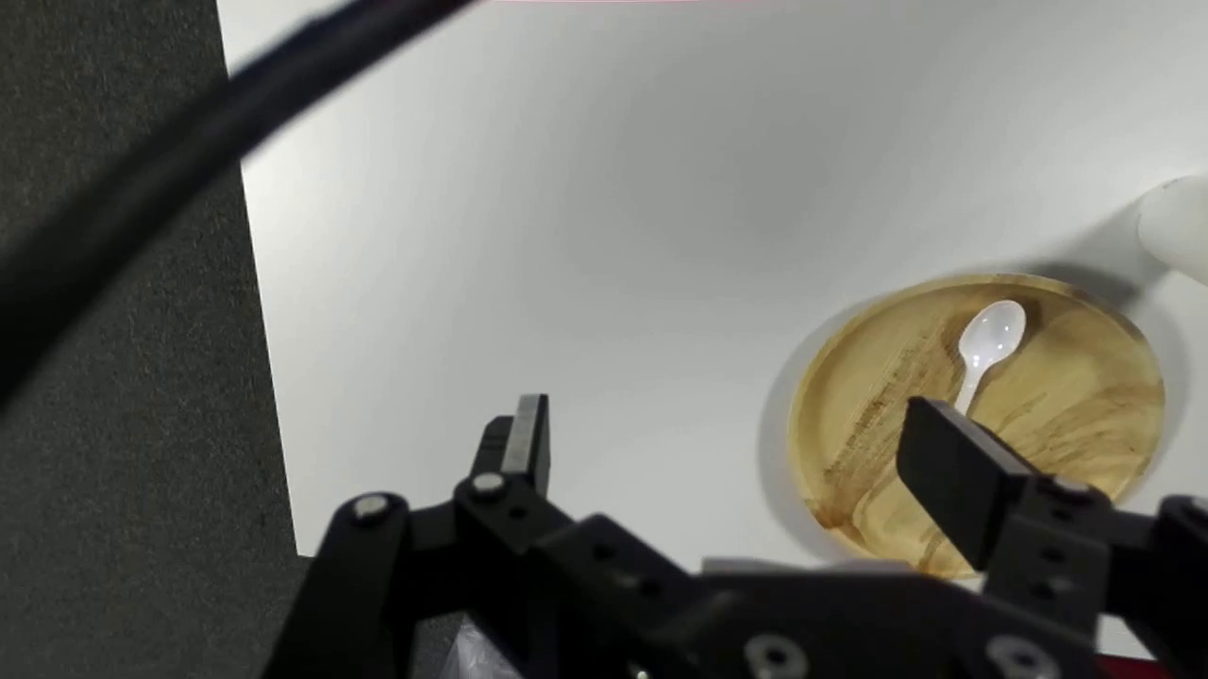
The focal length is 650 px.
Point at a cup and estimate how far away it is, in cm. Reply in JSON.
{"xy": [1181, 227], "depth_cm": 40.4}
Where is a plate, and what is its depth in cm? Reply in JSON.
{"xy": [1065, 406], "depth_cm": 48.1}
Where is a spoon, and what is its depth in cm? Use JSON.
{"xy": [993, 331], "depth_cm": 46.6}
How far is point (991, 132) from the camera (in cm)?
42.2
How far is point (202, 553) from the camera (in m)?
1.674
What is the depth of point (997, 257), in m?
0.449
